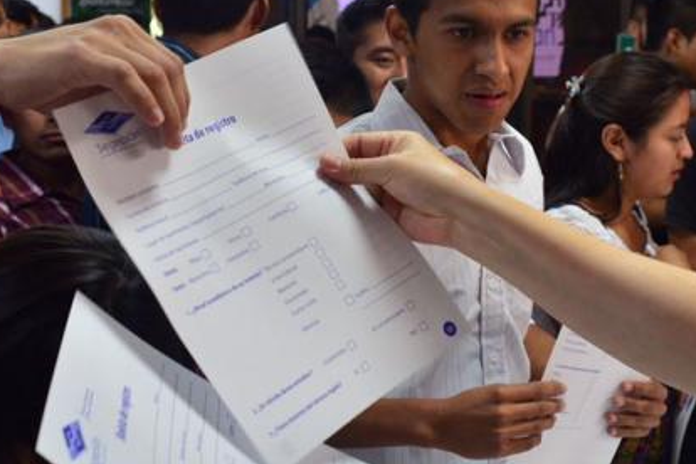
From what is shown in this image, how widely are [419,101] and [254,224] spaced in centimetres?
85

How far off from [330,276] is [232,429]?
142 mm

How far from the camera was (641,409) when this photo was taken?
1331mm

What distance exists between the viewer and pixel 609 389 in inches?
51.7

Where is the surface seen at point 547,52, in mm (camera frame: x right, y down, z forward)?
(1041, -940, 5301)

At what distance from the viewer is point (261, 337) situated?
693 mm

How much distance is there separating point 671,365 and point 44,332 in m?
0.56

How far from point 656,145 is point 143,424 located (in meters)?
1.59

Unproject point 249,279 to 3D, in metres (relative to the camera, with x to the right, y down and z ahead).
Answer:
(-0.07, 0.03, 0.71)

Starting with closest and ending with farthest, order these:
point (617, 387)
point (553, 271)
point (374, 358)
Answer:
1. point (374, 358)
2. point (553, 271)
3. point (617, 387)

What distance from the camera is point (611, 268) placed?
95cm

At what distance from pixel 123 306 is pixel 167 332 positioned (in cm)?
4

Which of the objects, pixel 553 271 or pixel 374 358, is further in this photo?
pixel 553 271

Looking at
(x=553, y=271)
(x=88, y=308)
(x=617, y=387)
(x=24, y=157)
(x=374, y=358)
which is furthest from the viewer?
(x=24, y=157)

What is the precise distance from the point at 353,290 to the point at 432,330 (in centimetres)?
8

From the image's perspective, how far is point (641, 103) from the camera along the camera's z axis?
2007 millimetres

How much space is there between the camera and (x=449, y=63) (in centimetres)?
152

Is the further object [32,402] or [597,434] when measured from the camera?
[597,434]

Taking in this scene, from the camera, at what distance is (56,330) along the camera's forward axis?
0.83 m

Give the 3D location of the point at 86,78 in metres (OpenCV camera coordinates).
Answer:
(-0.18, -0.11, 0.70)

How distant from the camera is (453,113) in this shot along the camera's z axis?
1.51 m

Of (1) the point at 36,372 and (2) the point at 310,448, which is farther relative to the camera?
(1) the point at 36,372

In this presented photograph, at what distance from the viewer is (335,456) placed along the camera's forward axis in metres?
0.77
